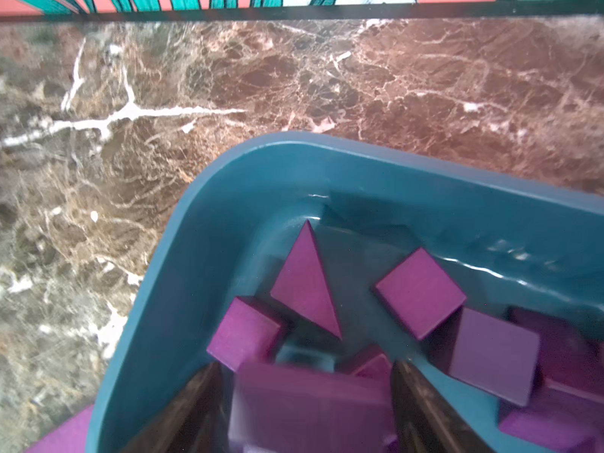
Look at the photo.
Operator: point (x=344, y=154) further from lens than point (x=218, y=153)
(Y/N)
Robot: N.
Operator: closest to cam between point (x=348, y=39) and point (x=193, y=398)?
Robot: Point (x=193, y=398).
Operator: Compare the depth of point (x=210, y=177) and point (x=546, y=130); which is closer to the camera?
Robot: Point (x=210, y=177).
